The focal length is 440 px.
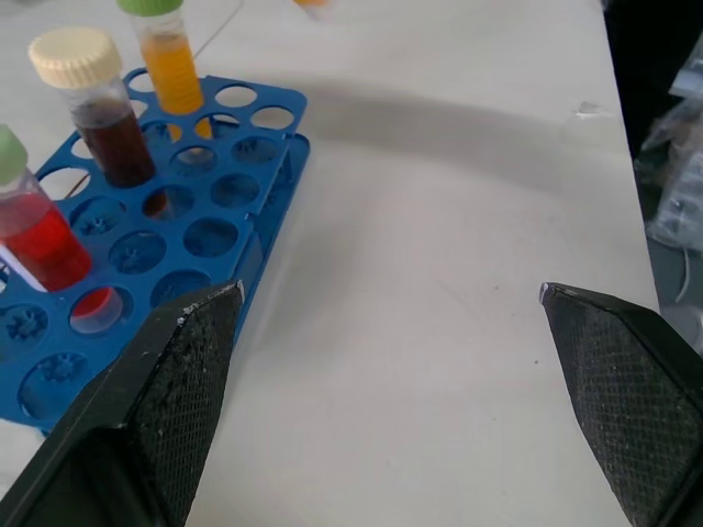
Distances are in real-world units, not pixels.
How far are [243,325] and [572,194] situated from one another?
0.261 metres

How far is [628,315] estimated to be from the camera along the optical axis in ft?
0.242

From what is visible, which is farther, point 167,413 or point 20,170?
point 20,170

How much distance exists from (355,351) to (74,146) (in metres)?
0.207

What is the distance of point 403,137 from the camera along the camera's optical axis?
35.9cm

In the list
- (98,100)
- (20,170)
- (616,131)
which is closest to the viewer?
(20,170)

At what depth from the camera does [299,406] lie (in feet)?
0.727

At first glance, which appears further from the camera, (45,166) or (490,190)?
(490,190)

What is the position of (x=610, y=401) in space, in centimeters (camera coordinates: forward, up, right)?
(7.6, -2.4, 4.6)

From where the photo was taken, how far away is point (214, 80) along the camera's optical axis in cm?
29.7

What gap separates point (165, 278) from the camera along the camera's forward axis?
0.207 metres

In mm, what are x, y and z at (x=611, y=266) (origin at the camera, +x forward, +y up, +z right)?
(289, -1, 175)

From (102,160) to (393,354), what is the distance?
0.608ft

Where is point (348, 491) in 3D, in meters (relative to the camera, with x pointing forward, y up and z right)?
(0.200, -0.106, -0.001)

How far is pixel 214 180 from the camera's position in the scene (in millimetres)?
245

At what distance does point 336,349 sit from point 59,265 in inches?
5.53

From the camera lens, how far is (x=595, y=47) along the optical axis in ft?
1.547

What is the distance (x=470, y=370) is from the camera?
23.9cm

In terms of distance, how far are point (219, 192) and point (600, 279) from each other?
24.7cm

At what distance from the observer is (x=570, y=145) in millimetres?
366

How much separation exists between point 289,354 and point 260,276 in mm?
55

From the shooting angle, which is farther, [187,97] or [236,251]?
[187,97]

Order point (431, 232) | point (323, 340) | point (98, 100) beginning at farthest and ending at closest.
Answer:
point (431, 232)
point (323, 340)
point (98, 100)
